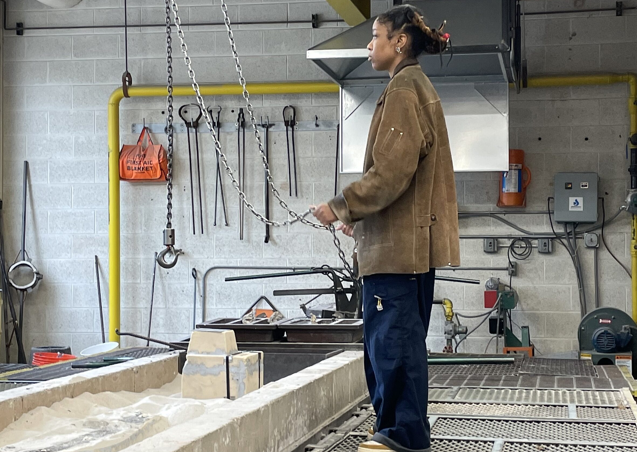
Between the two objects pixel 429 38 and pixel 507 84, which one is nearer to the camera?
pixel 429 38

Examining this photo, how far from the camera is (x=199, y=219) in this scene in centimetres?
673

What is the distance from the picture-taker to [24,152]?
23.0 ft

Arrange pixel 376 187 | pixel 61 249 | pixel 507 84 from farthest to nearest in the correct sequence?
pixel 61 249
pixel 507 84
pixel 376 187

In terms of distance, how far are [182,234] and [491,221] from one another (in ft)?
8.48

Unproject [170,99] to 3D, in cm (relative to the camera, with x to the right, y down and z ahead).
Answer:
(-69, -59, 370)

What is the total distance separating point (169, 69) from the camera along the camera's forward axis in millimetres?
3625

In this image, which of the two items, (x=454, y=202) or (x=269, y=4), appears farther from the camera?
(x=269, y=4)

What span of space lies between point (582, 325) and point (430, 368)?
150cm

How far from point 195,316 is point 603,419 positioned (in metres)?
4.35

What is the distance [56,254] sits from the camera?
6.92m

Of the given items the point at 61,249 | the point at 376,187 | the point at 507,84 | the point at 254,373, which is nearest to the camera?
the point at 376,187

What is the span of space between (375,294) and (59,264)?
5.14 metres

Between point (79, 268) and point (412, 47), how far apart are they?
5113 mm

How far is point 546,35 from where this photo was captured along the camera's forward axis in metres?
6.33

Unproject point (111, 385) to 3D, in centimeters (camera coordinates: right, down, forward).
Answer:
(-87, 67, 331)

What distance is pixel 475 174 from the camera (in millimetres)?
6354

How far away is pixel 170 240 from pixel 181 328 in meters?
3.16

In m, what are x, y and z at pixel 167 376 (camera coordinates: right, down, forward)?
(-0.73, 0.73, 3.83)

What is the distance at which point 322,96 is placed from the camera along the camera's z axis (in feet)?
21.7

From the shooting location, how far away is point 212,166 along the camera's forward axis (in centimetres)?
673

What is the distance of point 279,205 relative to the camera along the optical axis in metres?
6.76

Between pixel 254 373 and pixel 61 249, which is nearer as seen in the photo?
pixel 254 373
